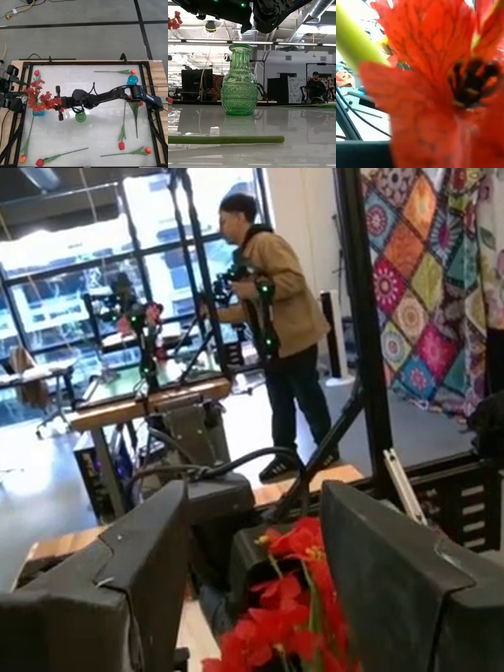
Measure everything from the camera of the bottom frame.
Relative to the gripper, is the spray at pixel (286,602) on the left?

No

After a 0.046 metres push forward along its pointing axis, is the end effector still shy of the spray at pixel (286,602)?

Yes

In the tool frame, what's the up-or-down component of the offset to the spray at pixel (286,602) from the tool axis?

Down by 0.130 metres

